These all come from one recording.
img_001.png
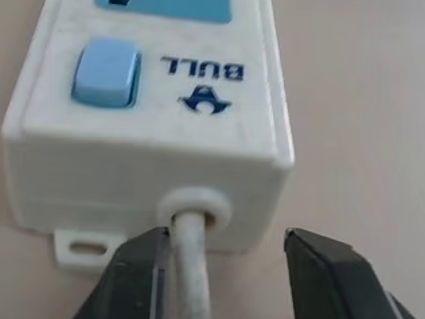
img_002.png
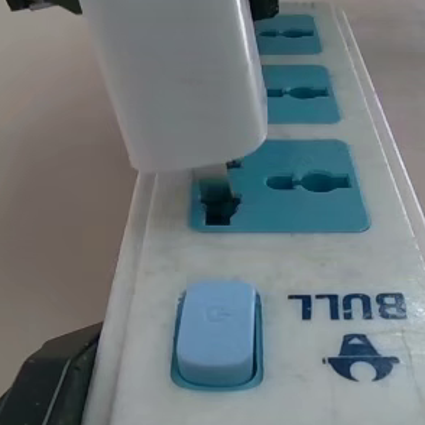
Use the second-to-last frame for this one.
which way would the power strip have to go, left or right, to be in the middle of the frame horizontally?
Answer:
right
